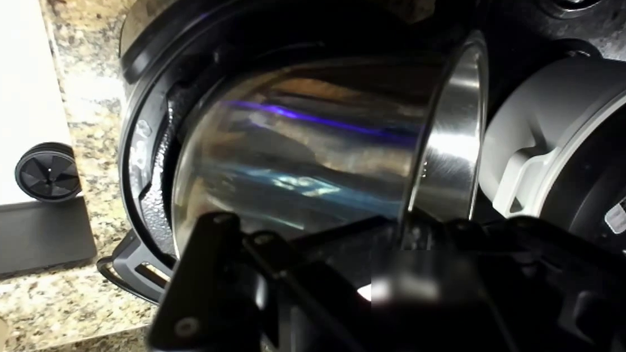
camera to the silver pot at <295, 146> distance pls
Answer in inches.
6.3
Depth ordering question: the point at <496, 309> in front of the white pot at <525, 135> relative to the camera? Return a boolean.
True
Roughly how far is the silver pot at <295, 146> from the white pot at <525, 135> in the actual scene in inches?
14.7
Of the point at <199, 23> and the point at <534, 206>, which has the smaller depth?
point at <199, 23>
